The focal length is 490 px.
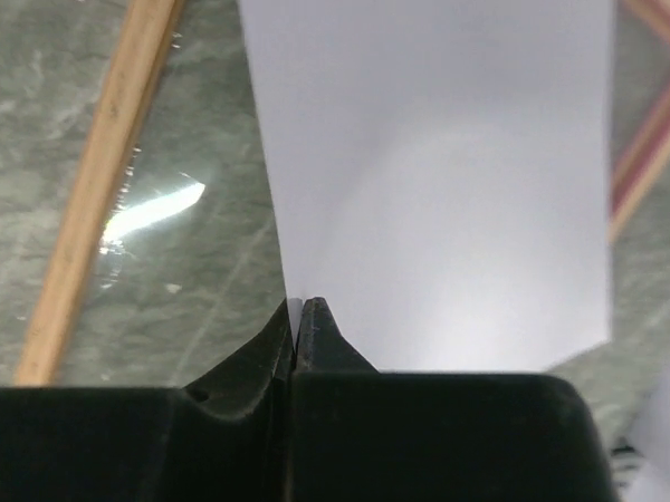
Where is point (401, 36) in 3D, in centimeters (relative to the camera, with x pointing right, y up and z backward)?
(2.7, 8.7, -19.5)

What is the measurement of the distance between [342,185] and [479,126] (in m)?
0.075

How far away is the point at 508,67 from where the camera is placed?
0.231 metres

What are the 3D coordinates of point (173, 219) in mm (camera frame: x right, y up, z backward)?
(-84, 16, -248)

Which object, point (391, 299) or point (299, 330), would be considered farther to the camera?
point (391, 299)

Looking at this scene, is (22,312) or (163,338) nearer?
(22,312)

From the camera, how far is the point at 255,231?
26.8 centimetres

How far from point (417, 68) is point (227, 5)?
9.0 centimetres

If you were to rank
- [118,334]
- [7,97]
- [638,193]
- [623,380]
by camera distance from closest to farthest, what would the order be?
[7,97] < [118,334] < [638,193] < [623,380]

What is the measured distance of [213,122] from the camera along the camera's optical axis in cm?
23.4

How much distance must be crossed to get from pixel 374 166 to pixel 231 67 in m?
0.085

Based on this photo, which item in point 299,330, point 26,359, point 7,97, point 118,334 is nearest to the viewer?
point 299,330

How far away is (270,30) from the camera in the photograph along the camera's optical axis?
0.593 ft

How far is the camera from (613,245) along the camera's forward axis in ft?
1.272

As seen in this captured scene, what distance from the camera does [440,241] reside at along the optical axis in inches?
9.00

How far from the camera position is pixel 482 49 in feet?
0.719

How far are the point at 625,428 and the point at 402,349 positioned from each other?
17.74 inches

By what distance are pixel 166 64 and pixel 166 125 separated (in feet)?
0.091

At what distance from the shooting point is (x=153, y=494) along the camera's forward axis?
30 mm

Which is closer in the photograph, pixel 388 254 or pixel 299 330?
pixel 299 330

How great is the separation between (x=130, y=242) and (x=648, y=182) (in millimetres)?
364

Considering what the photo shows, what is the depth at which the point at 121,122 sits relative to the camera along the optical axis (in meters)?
0.200

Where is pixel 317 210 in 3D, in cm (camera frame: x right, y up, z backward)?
(-0.7, 1.7, -20.5)
